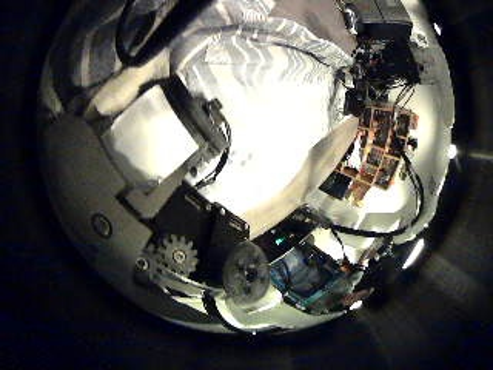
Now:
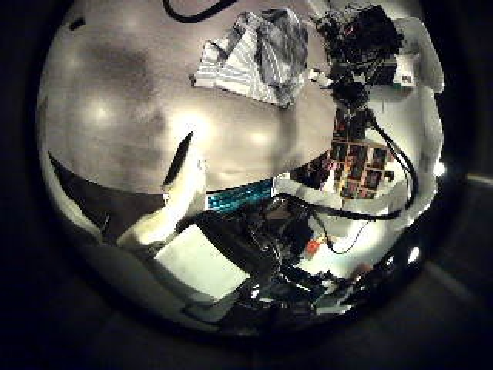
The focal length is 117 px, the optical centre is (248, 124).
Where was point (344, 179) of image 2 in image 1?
[369, 146]
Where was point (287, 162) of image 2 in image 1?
[312, 188]
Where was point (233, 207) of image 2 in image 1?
hidden
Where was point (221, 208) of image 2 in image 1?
hidden
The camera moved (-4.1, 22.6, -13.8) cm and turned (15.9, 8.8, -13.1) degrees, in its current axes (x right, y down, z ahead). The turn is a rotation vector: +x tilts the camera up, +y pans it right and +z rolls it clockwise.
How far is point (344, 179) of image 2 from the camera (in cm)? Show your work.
Match in image 1: (369, 146)
Lens distortion: too large to triangulate
Depth ≈ 164.4 cm
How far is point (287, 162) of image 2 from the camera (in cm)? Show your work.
Match in image 1: (312, 188)
Lens distortion: too large to triangulate
Depth ≈ 45.0 cm
